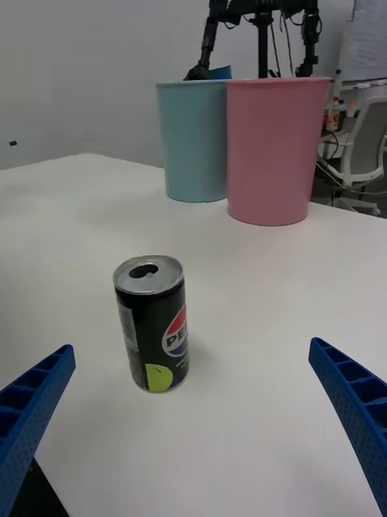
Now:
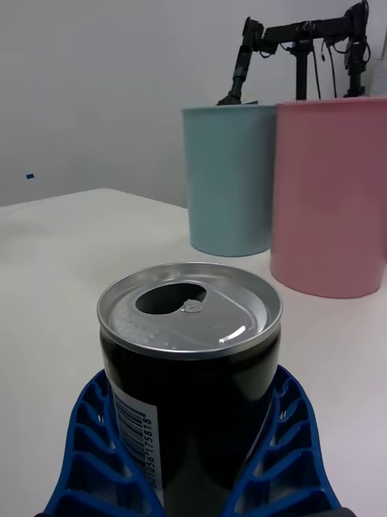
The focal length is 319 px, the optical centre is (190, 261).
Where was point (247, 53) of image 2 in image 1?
[214, 24]
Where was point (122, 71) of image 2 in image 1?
[96, 36]
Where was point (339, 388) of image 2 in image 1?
[261, 271]
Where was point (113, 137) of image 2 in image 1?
[90, 104]
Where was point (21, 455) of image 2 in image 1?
[65, 309]
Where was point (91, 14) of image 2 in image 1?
out of view
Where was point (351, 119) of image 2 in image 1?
[273, 95]
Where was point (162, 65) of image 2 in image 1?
[135, 29]
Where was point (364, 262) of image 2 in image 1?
[290, 198]
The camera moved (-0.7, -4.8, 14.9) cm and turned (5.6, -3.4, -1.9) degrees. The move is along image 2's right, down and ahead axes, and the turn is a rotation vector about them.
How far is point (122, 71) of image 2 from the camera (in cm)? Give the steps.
Same point in image 1: (96, 36)
Lens distortion: small
Corrected for the turn = (96, 36) rotated by (-5.6, 3.4, 1.9) degrees = (128, 80)
Shift in y = 80 - 71 = 9 px, too small to triangulate
Depth ~ 151.3 cm
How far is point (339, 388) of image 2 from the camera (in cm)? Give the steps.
Same point in image 1: (261, 271)
Lens distortion: small
Corrected for the turn = (261, 271) rotated by (-5.6, 3.4, 1.9) degrees = (281, 306)
Shift in y = 306 - 388 = -82 px
Pixels from centre = 306 - 261 = 45 px
Depth = (focal length * move down - pixels from centre * move ahead) / shift = (319 * (-4.8) - 45 * 14.9) / (-82) = (-1531.2 - 670.5) / (-82) = -2201.7 / (-82) = 26.8 cm
